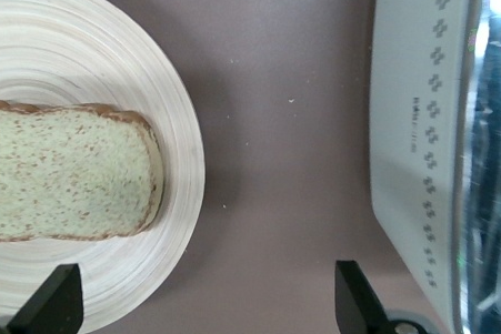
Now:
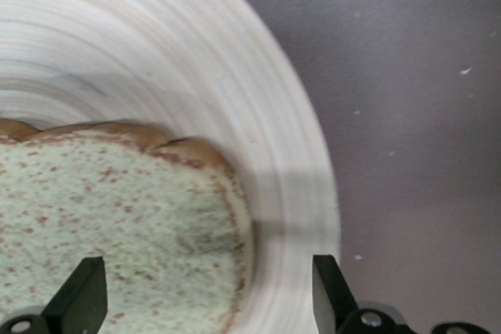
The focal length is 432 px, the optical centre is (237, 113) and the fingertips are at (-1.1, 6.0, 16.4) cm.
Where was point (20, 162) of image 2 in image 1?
[31, 124]
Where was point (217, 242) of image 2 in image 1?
[140, 164]
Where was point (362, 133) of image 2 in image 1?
[230, 130]
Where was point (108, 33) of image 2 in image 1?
[81, 54]
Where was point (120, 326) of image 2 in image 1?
[87, 221]
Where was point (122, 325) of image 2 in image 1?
[88, 220]
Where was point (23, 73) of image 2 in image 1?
[33, 76]
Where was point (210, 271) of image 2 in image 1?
[137, 181]
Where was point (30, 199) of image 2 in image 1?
[36, 146]
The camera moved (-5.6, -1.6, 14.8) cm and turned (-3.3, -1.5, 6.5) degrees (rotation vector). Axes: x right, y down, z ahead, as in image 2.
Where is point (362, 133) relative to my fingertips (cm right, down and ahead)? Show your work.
In image 1: (230, 130)
Lens distortion: small
With the camera's turn undone = (230, 130) rotated by (3.3, 1.5, -6.5) degrees = (242, 105)
Parallax in x = 242 - 362 = -120 px
Pixels from centre = 242 - 237 = 5 px
Depth = (focal length * move right - pixels from centre * move ahead) / parallax = (432 * (-5.6) - 5 * 14.8) / (-120) = (-2419.2 - 74) / (-120) = -2493.2 / (-120) = 20.8 cm
Right of the camera = (x - centre x) * depth / focal length = (362 - 237) * 20.8 / 432 = 6.0 cm
Down from the camera = (y - centre y) * depth / focal length = (133 - 113) * 20.8 / 432 = 1.0 cm
Offset = (right, down, depth) - fingertips = (6.0, 1.0, 20.8) - (-1.1, 6.0, 16.4) = (7.1, -5.0, 4.4) cm
Would closing now pinch that exact spot? no
